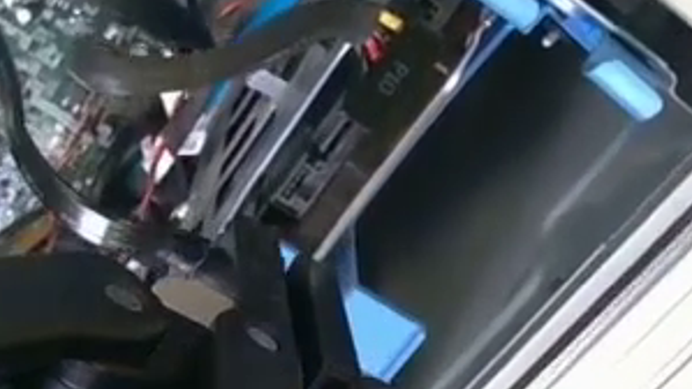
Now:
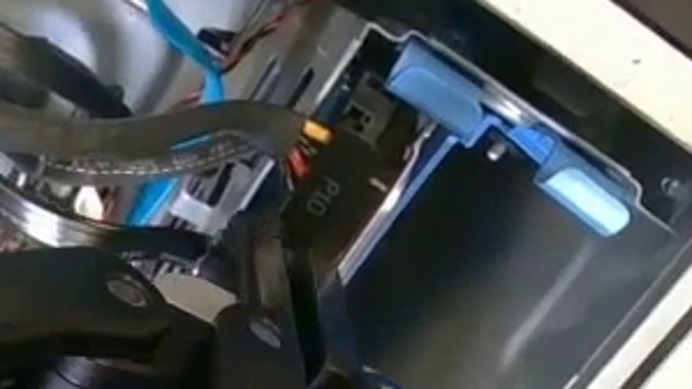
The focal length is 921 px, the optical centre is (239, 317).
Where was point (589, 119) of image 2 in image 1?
[633, 15]
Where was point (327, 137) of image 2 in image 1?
[400, 26]
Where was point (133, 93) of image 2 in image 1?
out of view
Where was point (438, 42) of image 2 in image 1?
out of view
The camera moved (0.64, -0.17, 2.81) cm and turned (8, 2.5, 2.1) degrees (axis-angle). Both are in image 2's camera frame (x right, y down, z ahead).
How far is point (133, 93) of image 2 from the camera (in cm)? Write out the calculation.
In image 1: out of view, so can't triangulate
Depth: about 29.9 cm
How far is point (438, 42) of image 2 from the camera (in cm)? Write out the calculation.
In image 1: out of view, so can't triangulate
Depth: about 15.3 cm
